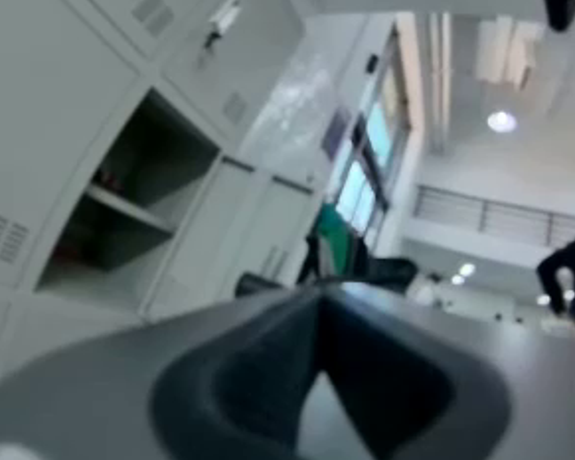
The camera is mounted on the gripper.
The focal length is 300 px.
Input: How far is the spot at 435,245 from where the picture was taken? Answer in feet. Roughly is fine. Digits only.
Output: 18
Input: How far is the spot at 413,214 from where the picture was taken? Answer in feet. Roughly is fine. Digits only.
Output: 19
Input: How far is the spot at 512,261 from where the picture was taken? Answer in feet. Roughly is fine. Digits only.
Output: 16
